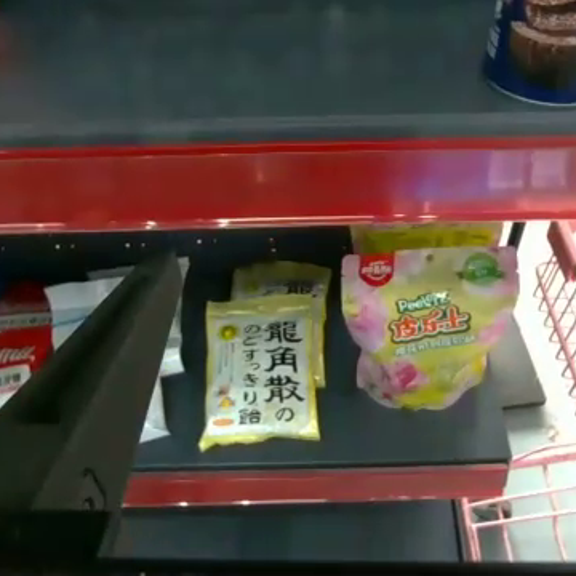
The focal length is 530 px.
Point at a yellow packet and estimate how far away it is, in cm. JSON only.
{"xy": [261, 328], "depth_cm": 63.5}
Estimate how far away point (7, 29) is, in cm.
32.3
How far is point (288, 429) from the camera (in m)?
0.57
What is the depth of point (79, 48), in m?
0.30
